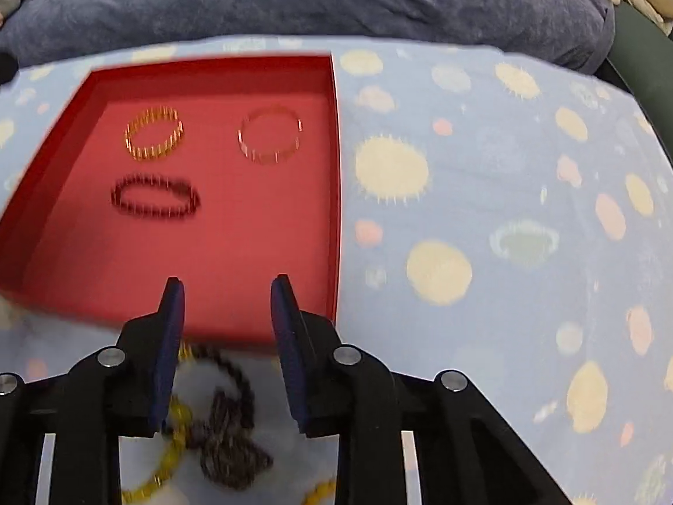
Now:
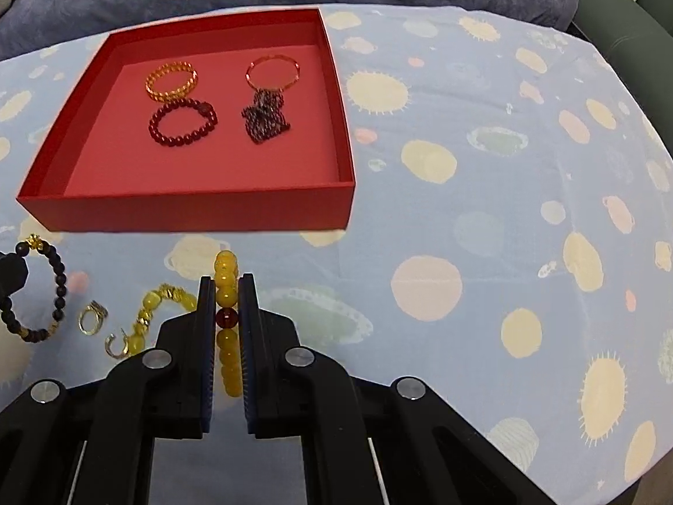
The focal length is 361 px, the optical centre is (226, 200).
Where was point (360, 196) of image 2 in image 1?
[345, 323]
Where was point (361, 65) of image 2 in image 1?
[376, 128]
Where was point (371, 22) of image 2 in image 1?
[395, 67]
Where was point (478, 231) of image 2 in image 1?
[478, 368]
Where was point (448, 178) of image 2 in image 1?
[458, 298]
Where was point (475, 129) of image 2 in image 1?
[500, 226]
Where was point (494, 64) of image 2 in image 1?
[531, 131]
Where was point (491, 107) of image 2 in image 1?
[522, 194]
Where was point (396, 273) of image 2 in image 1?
hidden
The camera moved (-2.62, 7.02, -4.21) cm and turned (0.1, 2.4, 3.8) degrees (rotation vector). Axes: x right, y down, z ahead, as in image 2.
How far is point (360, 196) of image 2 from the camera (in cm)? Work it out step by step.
Match in image 1: (345, 323)
Lens distortion: too large to triangulate
Estimated depth: about 24.7 cm
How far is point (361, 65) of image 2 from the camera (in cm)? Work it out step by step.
Match in image 1: (376, 128)
Lens distortion: too large to triangulate
Estimated depth: about 33.6 cm
